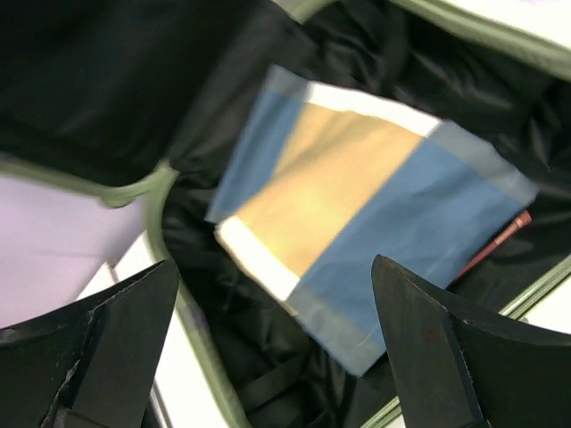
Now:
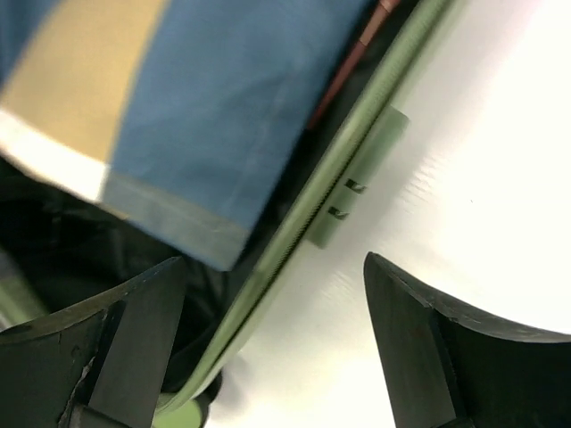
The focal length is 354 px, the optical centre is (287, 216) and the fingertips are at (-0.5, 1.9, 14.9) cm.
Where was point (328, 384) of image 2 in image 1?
out of view
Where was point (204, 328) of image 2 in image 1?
[319, 413]
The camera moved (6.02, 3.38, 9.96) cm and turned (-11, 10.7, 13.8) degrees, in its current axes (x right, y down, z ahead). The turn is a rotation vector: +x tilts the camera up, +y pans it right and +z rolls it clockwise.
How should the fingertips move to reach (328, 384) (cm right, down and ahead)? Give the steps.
Same point in image 1: out of view, so can't triangulate
Depth by eye ≈ 29.8 cm
Right of the camera ≈ 3.5 cm
Down from the camera ≈ 14.3 cm
Offset = (right, down, depth) − fingertips = (3.5, 14.3, 29.8) − (-0.5, 1.9, 14.9) = (4.0, 12.4, 14.9) cm
Between the fingers? no
